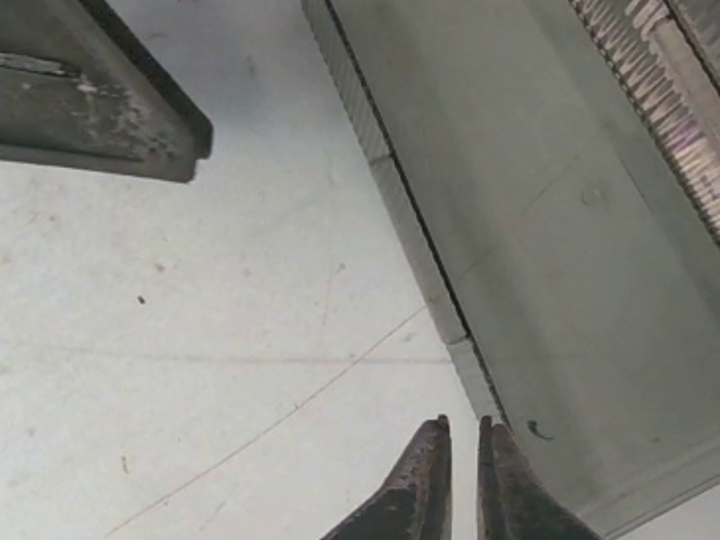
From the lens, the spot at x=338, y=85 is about 0.357m away.
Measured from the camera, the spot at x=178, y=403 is 0.334m away.
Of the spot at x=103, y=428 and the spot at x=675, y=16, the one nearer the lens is the spot at x=675, y=16.
